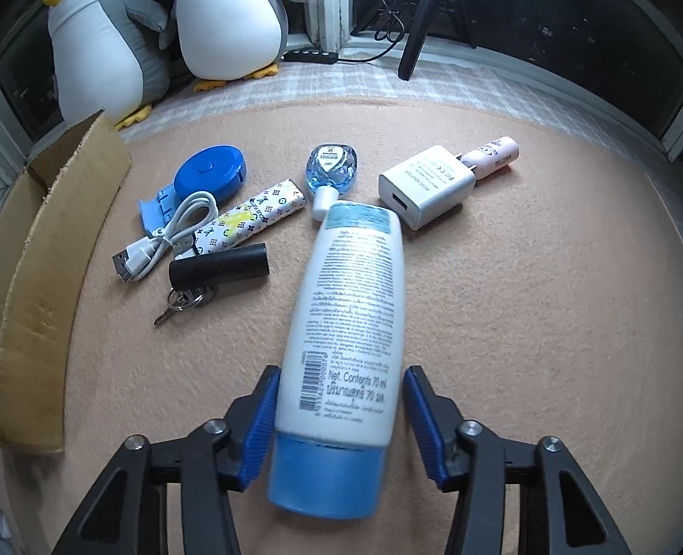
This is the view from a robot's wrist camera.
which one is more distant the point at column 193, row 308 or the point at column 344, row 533 point at column 193, row 308
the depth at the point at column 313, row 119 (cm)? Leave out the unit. 21.0
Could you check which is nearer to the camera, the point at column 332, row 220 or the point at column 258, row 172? point at column 332, row 220
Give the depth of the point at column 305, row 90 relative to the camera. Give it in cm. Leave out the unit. 24.3
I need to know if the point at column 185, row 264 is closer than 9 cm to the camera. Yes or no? no
